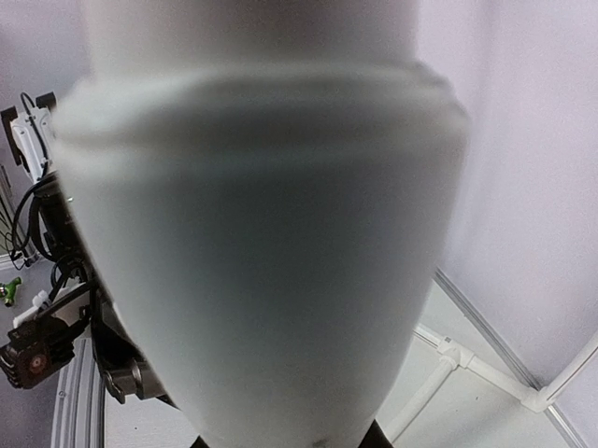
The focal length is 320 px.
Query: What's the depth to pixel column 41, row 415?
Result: Somewhere near 14.7 inches.
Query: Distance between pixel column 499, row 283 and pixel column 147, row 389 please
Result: Roughly 24.4 inches.
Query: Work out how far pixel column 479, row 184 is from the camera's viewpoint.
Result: It's 21.9 inches away.
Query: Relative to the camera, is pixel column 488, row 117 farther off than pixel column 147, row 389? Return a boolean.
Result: true
